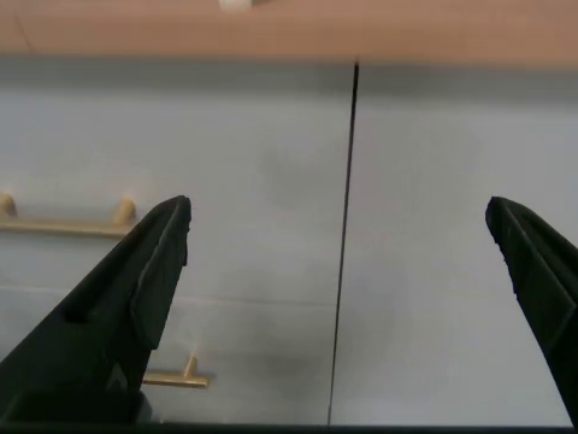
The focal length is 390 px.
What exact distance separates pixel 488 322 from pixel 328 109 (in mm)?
287

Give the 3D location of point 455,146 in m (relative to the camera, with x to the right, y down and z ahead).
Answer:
(0.099, -0.042, 0.226)

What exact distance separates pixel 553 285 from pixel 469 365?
0.418m

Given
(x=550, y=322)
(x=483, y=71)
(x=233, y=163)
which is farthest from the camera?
(x=233, y=163)

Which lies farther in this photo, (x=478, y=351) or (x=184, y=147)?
(x=478, y=351)

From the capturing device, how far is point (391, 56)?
0.182 m

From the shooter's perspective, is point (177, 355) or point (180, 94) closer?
point (180, 94)

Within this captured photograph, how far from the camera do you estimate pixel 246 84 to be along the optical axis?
20.7 centimetres

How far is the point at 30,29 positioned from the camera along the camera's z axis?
18.9cm

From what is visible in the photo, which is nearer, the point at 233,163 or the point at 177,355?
the point at 233,163

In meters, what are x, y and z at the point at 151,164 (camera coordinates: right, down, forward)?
(-0.087, -0.033, 0.255)

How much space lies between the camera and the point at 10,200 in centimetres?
29.0

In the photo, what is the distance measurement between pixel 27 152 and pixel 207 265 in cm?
14.7

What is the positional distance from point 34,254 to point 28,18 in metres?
0.211

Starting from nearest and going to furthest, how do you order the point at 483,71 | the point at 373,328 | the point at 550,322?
1. the point at 550,322
2. the point at 483,71
3. the point at 373,328

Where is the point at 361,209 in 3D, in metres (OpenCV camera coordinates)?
(0.051, -0.005, 0.271)

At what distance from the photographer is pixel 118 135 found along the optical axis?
0.783 feet

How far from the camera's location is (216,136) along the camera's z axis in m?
0.235

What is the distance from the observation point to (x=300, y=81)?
7.98 inches

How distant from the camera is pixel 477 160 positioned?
232 millimetres

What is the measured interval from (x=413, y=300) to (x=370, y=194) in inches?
5.63

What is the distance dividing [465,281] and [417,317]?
0.069 metres

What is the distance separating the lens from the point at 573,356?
0.084 m
